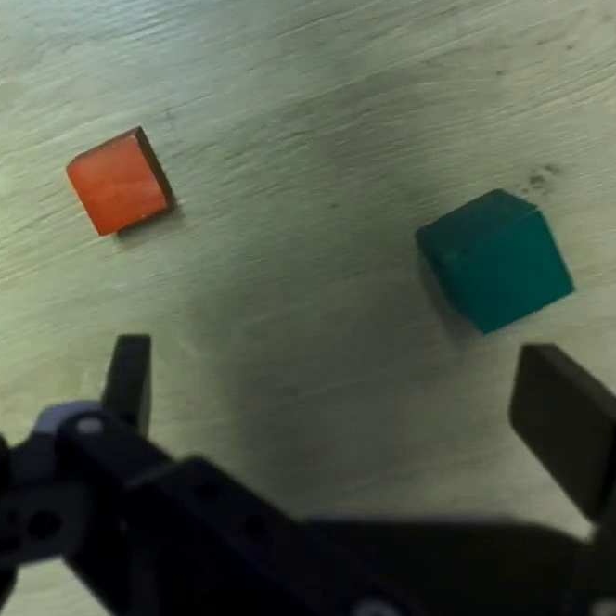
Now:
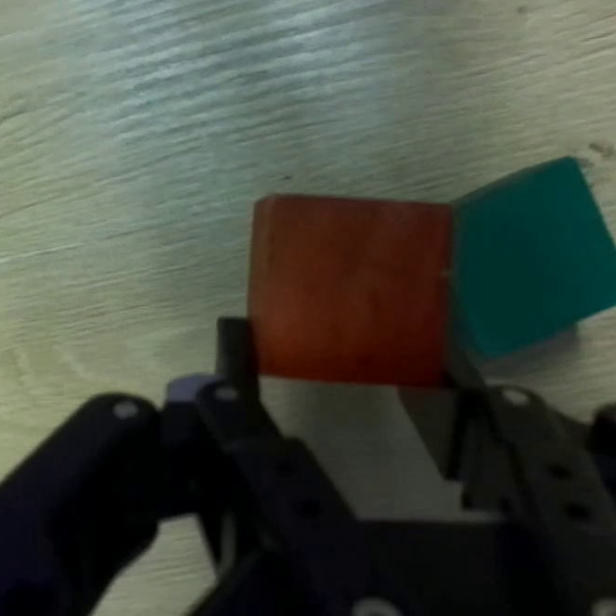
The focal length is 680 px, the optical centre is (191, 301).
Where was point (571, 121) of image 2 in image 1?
[532, 150]
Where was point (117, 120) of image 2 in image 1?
[204, 174]
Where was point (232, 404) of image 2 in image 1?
on the gripper
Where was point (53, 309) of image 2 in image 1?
[167, 313]
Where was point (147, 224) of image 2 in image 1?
[233, 247]
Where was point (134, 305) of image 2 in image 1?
[228, 304]
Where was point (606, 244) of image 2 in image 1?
[556, 260]
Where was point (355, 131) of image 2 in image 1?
[382, 169]
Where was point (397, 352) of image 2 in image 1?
moved
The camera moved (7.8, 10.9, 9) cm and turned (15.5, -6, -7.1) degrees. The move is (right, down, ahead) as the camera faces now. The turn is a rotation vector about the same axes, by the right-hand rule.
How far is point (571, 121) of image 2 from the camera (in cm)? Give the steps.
Same point in image 1: (532, 150)
Lens distortion: small
With the camera's turn undone = (532, 150) rotated by (-15.5, 6, 7.1) degrees = (626, 382)
Parallax in y = 382 - 121 = 261 px
Pixels from centre = 382 - 301 = 81 px
Depth = (focal length * move down - pixels from centre * move ahead) / parallax = (680 * 10.9 - 81 * 9) / 261 = (7412 - 729) / 261 = 6683 / 261 = 25.6 cm
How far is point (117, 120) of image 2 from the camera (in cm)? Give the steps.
Same point in image 1: (204, 174)
Lens distortion: small
With the camera's turn undone = (204, 174) rotated by (-15.5, 6, 7.1) degrees = (279, 366)
Parallax in y = 366 - 120 = 246 px
Pixels from centre = 366 - 301 = 65 px
Depth = (focal length * move down - pixels from centre * move ahead) / parallax = (680 * 10.9 - 65 * 9) / 246 = (7412 - 585) / 246 = 6827 / 246 = 27.8 cm
